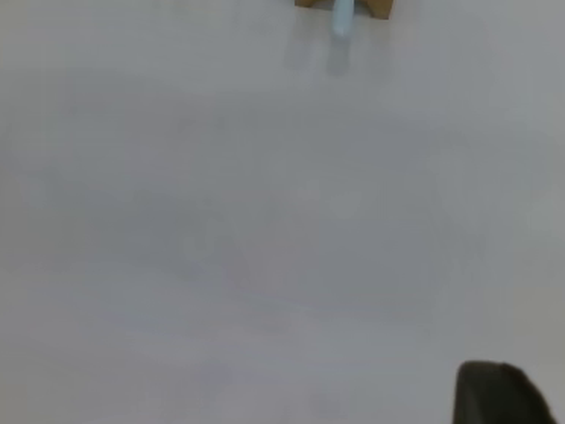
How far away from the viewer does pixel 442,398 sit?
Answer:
480 mm from the camera.
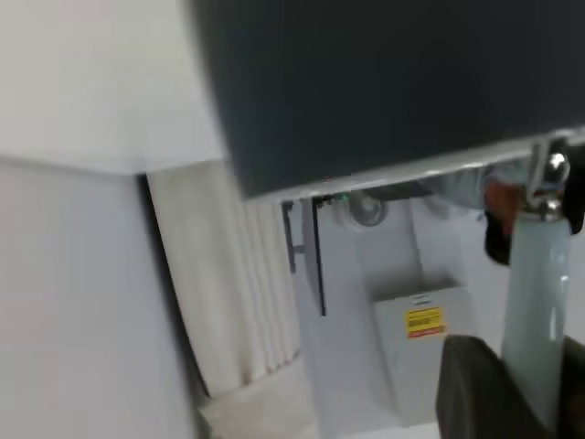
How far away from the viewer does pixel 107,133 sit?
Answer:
442 mm from the camera.
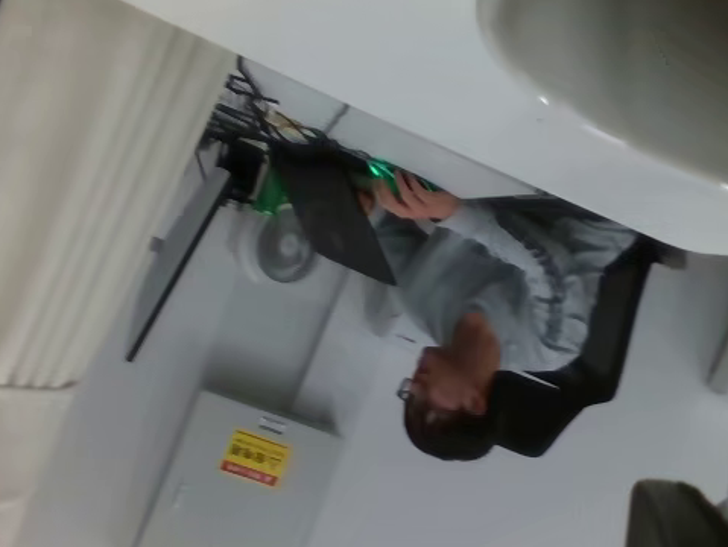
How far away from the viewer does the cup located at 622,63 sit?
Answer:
138 mm from the camera.
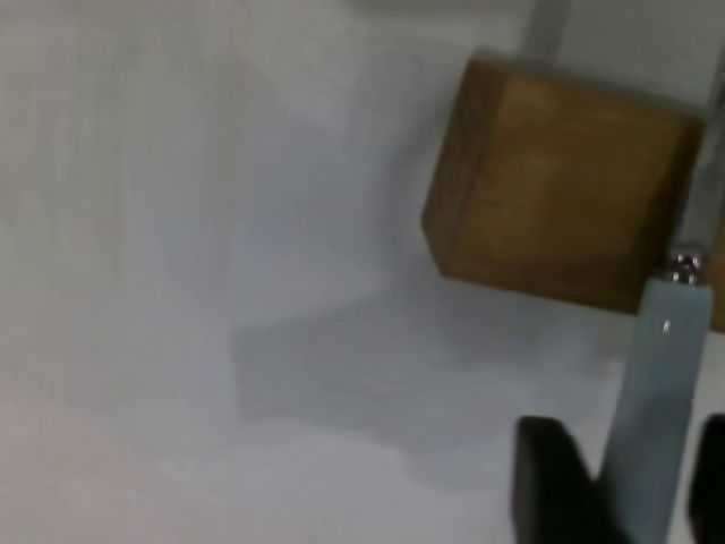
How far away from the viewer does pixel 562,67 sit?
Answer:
129 mm from the camera.
